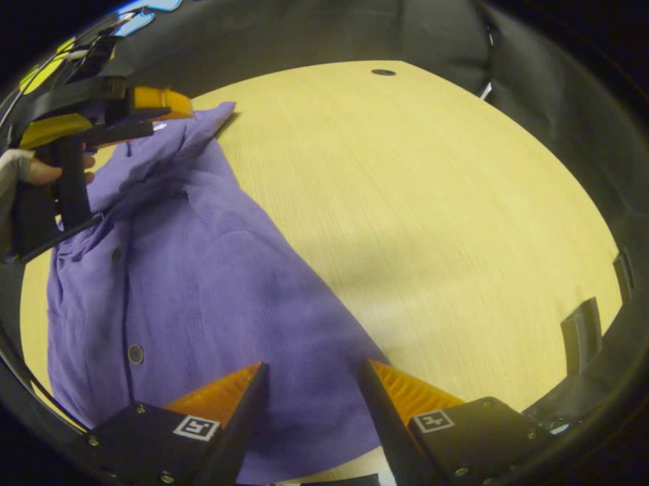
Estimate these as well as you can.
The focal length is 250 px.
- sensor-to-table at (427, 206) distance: 21 centimetres
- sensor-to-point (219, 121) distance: 29 centimetres
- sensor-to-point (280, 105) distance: 35 centimetres
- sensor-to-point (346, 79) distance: 40 centimetres
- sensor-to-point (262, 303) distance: 16 centimetres
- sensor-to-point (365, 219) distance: 21 centimetres
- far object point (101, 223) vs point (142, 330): point (101, 223)
